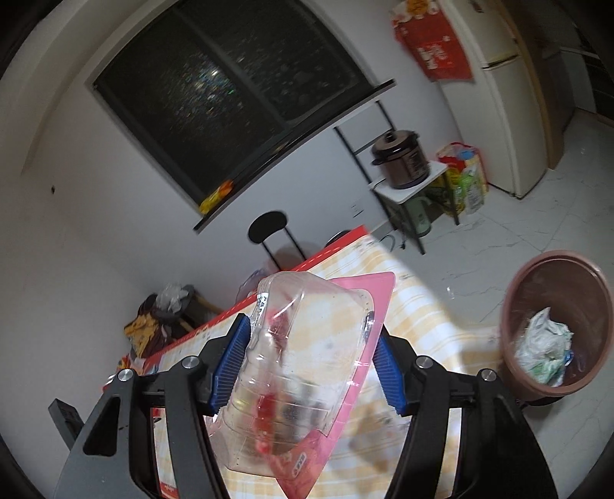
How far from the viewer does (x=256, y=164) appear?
1338 millimetres

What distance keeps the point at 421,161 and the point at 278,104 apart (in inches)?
35.64

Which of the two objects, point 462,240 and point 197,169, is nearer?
point 462,240

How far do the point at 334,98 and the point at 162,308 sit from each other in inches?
69.32

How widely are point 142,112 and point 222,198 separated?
2.753 ft

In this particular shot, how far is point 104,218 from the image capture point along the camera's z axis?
118.5 cm

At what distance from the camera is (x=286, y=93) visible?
1.214 meters

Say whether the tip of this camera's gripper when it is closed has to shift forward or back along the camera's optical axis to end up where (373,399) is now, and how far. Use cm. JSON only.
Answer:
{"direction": "forward", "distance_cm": 17.4}

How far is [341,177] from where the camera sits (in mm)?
1411

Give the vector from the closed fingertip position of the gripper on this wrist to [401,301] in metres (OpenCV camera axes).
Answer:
(0.165, 0.044, 0.250)

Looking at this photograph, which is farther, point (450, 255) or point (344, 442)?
point (450, 255)

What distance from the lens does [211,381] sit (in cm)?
6.7

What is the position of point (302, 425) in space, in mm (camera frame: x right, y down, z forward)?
(-1, 77, 87)

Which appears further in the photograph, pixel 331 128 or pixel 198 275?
pixel 198 275

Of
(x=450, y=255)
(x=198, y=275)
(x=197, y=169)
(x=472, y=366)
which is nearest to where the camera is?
(x=472, y=366)

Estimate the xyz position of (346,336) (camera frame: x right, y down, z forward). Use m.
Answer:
(0.019, 0.038, 0.106)

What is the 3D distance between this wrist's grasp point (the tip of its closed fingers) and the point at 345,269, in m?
0.446

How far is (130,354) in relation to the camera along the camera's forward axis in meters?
1.094

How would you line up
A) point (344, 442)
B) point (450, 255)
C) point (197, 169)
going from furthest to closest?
point (197, 169)
point (450, 255)
point (344, 442)

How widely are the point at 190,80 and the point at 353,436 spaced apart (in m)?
1.722

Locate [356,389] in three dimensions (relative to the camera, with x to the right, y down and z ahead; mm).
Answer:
(23, 61, 94)

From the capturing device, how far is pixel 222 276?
157.1 cm

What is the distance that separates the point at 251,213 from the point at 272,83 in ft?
2.771

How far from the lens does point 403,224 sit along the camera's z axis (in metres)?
1.343

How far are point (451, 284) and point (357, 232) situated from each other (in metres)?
0.804

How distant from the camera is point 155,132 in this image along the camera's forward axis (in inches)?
44.00

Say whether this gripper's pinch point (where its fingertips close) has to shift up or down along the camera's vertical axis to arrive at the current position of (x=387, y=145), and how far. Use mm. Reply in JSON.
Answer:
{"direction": "up", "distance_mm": 586}
